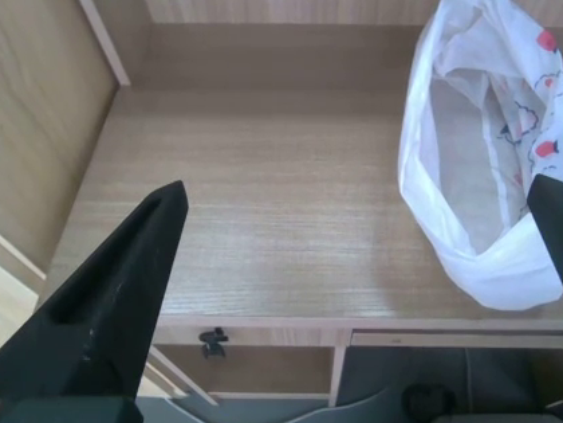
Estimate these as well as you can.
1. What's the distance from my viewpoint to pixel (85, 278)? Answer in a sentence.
From where the picture was taken, pixel (85, 278) is about 92 millimeters away.
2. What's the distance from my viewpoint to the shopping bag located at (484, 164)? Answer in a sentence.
From where the picture was taken, the shopping bag located at (484, 164) is about 511 millimeters away.
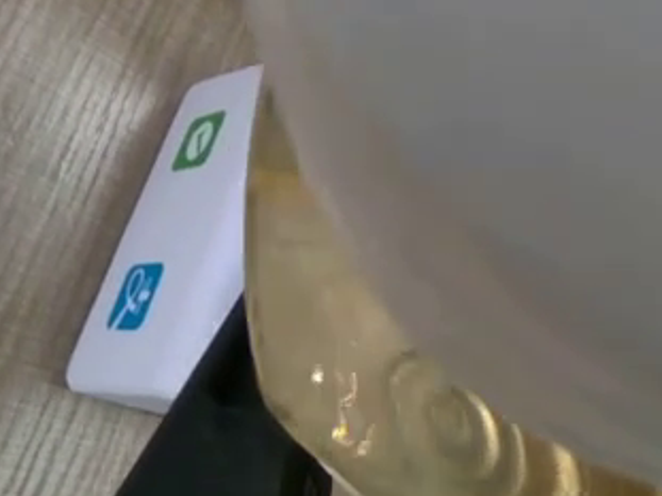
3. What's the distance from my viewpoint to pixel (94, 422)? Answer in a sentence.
From where the picture was taken, pixel (94, 422) is about 203 millimeters away.
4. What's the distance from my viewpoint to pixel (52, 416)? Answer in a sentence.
From where the picture was taken, pixel (52, 416) is about 198 millimeters away.
